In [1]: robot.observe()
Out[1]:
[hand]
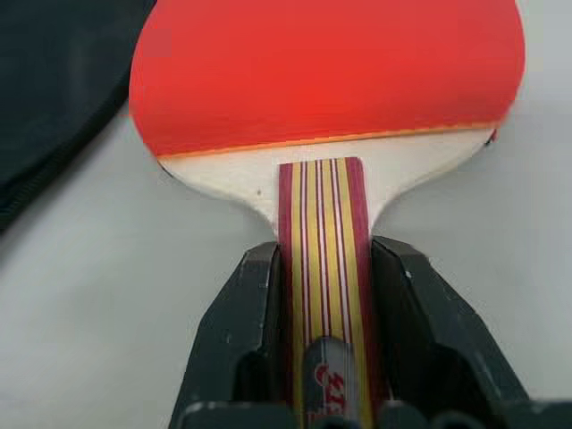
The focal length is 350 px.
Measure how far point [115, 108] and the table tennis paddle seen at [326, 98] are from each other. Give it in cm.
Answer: 8.9 cm
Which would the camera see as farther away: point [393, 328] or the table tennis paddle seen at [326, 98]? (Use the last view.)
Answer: the table tennis paddle seen at [326, 98]
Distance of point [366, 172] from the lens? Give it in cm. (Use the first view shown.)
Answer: 10.5 cm
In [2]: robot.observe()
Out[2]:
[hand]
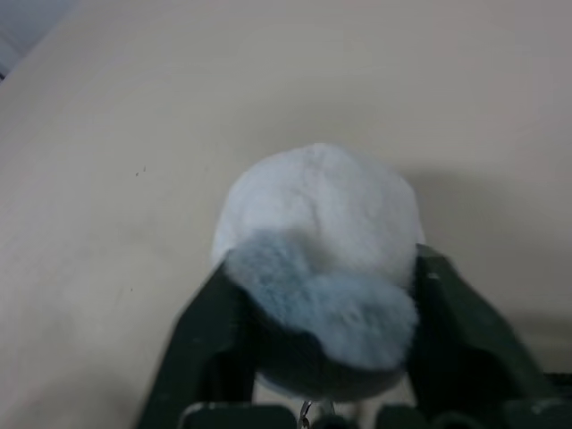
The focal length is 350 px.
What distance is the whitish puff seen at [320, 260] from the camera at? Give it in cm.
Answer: 7.0 cm
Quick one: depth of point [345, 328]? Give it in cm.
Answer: 6.0 cm
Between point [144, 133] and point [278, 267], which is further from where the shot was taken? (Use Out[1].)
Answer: point [144, 133]
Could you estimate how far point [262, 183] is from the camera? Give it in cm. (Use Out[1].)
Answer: 10.8 cm
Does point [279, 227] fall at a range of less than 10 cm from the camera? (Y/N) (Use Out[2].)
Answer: Y
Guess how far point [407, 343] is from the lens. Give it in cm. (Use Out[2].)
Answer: 6.4 cm
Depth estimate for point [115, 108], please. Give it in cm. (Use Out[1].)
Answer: 14.5 cm
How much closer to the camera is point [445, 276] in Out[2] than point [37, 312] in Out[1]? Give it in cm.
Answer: 4.1 cm
